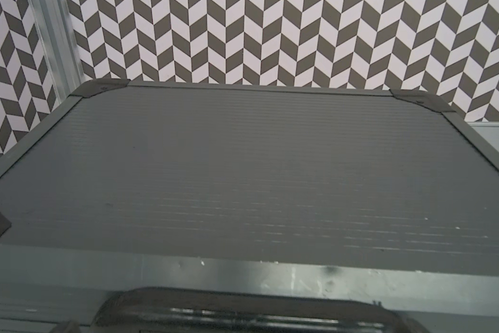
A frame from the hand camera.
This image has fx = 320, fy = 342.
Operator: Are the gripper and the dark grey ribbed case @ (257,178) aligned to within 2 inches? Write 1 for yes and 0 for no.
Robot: 1
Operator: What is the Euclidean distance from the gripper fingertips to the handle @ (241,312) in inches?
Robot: About 0.7 inches
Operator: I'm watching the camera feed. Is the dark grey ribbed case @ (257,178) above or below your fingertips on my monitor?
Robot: Above
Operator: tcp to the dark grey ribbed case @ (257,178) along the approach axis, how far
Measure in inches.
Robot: About 3.4 inches
